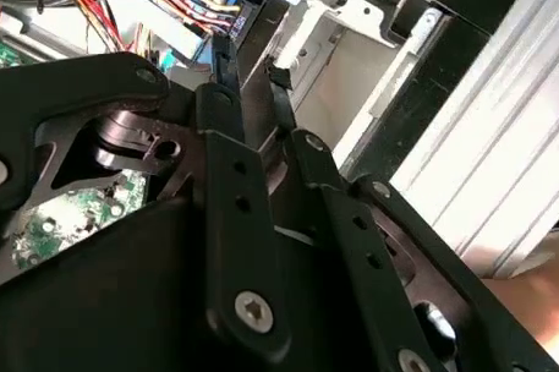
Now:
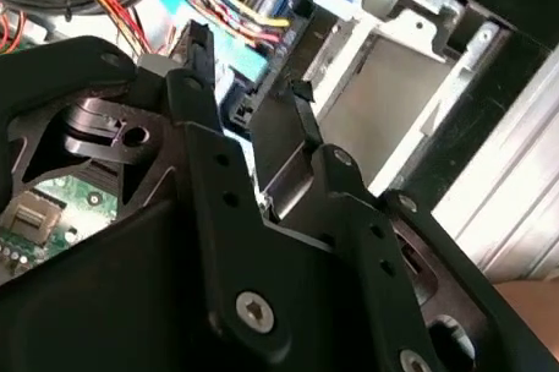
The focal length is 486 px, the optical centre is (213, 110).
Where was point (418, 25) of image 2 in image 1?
[366, 10]
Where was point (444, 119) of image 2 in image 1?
[391, 101]
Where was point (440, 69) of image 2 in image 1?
[388, 53]
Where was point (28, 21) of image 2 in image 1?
[3, 13]
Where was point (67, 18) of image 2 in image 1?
[39, 11]
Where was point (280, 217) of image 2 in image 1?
hidden
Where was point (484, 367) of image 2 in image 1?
on the gripper
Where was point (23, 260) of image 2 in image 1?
hidden
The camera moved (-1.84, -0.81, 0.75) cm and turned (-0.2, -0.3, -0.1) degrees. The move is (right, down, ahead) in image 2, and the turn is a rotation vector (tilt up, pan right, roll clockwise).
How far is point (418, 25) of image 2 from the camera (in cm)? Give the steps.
In image 1: (366, 10)
Lens distortion: small
Without the rotation = (366, 10) rotated by (0.2, 0.3, 0.1) degrees = (369, 8)
Disparity in x = 369 − 418 = -49 px
Pixels from centre = 369 − 213 = 156 px
Depth = (focal length × move right − pixels from centre × move ahead) / disparity = (486 × (-1.84) − 156 × 0.75) / (-49) = (-894.24 − 117) / (-49) = -1011.24 / (-49) = 20.6 cm
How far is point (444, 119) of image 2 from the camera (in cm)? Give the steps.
In image 1: (391, 101)
Lens distortion: small
Without the rotation = (391, 101) rotated by (0.2, 0.3, 0.1) degrees = (394, 100)
Disparity in x = 394 − 444 = -50 px
Pixels from centre = 394 − 213 = 181 px
Depth = (focal length × move right − pixels from centre × move ahead) / disparity = (486 × (-1.84) − 181 × 0.75) / (-50) = (-894.24 − 135.75) / (-50) = -1029.99 / (-50) = 20.6 cm
